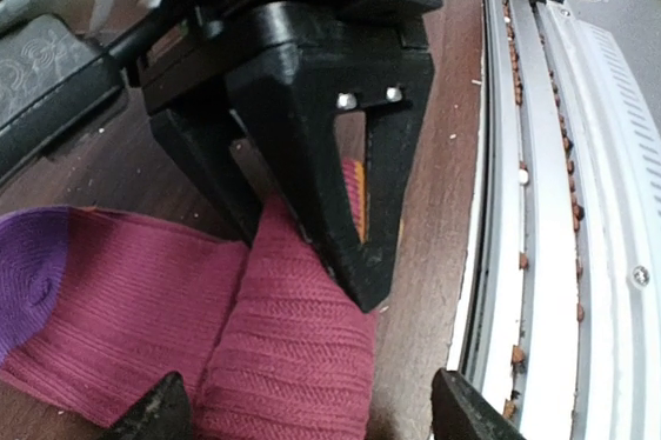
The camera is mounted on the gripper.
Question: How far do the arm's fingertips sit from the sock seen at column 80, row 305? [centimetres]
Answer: Approximately 9.3 cm.

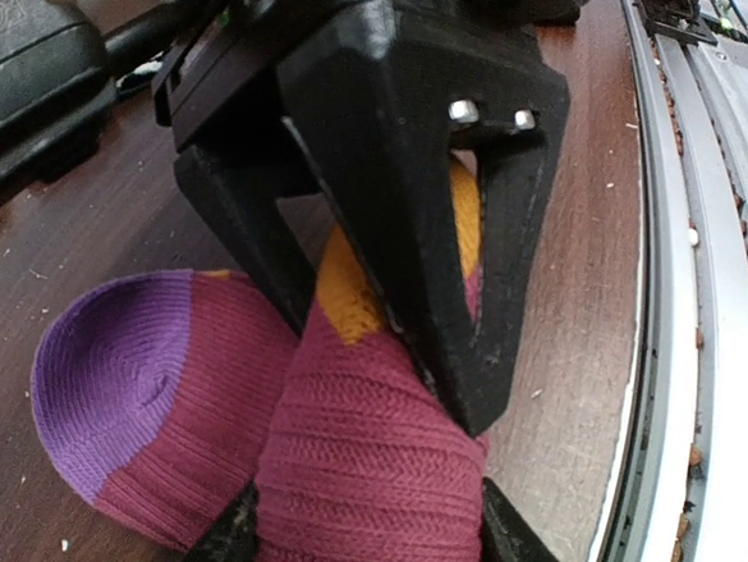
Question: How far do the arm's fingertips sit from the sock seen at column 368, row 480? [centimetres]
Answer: Approximately 3.5 cm.

